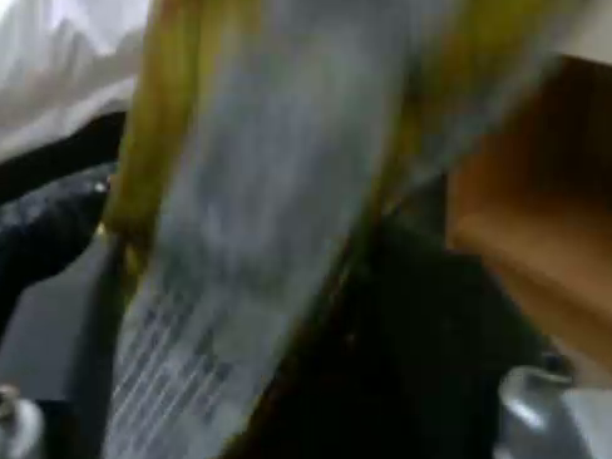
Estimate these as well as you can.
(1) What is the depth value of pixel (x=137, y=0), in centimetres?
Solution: approx. 54.5 centimetres
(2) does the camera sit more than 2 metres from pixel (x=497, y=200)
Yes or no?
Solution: no
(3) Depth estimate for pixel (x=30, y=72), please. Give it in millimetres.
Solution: approx. 496 millimetres
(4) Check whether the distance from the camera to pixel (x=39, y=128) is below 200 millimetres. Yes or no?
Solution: no
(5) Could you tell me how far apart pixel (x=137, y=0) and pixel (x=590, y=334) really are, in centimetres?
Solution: approx. 59.9 centimetres
